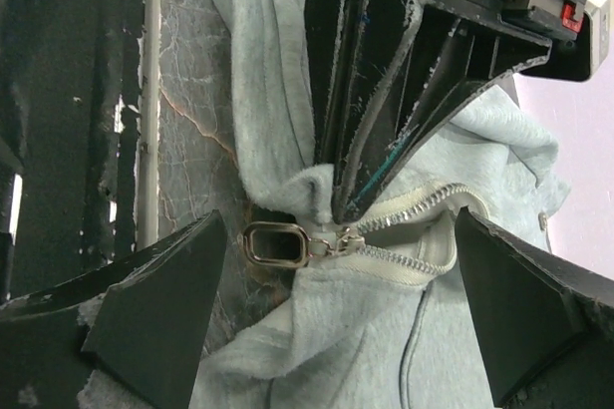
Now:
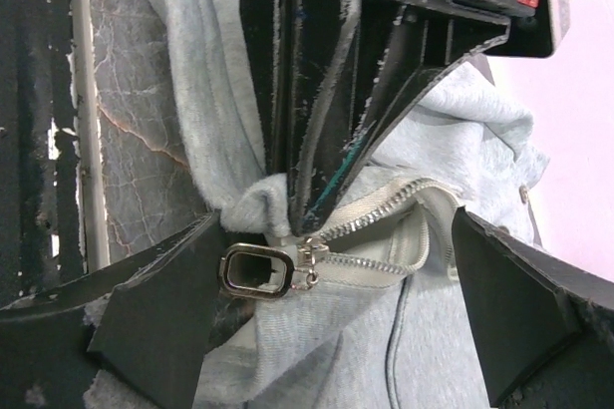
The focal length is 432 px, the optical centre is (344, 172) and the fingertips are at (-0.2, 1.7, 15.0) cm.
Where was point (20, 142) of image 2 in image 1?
[92, 113]
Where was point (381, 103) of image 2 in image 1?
[425, 108]
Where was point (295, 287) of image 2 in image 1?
[330, 272]
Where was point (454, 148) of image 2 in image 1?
[480, 166]
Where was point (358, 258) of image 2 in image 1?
[390, 254]
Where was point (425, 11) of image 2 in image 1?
[476, 26]
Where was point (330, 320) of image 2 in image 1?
[360, 310]
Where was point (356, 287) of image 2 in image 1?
[386, 281]
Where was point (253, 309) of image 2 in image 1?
[287, 293]
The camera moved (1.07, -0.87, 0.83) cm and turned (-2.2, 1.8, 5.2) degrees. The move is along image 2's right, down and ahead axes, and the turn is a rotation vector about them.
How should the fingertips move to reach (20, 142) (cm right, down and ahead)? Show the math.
Same point in image 1: (92, 113)
Lens distortion: small
Without the rotation = (92, 113) rotated by (2.2, -1.8, -5.2) degrees = (67, 119)
Shift in x = 67 − 20 = 47 px
Pixels from centre = 67 − 344 = -277 px
Depth = (focal length × move right − pixels from centre × move ahead) / shift = (432 × 1.07 − (-277) × 0.83) / 47 = (462.24 − (-229.91)) / 47 = 692.15 / 47 = 14.7 cm
Right of the camera ≈ -11.2 cm
Down from the camera ≈ -1.0 cm
Offset = (right, down, depth) − fingertips = (-11.2, -1.0, 14.7) − (-0.2, 1.7, 15.0) = (-11.0, -2.7, -0.3) cm
Is that point where the fingertips would close? no
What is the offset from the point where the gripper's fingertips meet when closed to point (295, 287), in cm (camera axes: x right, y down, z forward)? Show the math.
Same point in image 1: (330, 272)
Lens distortion: small
Without the rotation = (330, 272) rotated by (2.2, -1.8, -5.2) degrees = (325, 256)
Shift in y = 256 − 287 = -31 px
Pixels from centre = 256 − 172 = 84 px
Depth = (focal length × move down − pixels from centre × move ahead) / shift = (432 × (-0.87) − 84 × 0.83) / (-31) = (-375.84 − 69.72) / (-31) = -445.56 / (-31) = 14.4 cm
Right of the camera = (x − centre x) × depth / focal length = (295 − 344) × 14.4 / 432 = -1.6 cm
Down from the camera = (y − centre y) × depth / focal length = (287 − 172) × 14.4 / 432 = 3.8 cm
Offset = (right, down, depth) − fingertips = (-1.6, 3.8, 14.4) − (-0.2, 1.7, 15.0) = (-1.4, 2.1, -0.6) cm
Is that point where the fingertips would close? yes
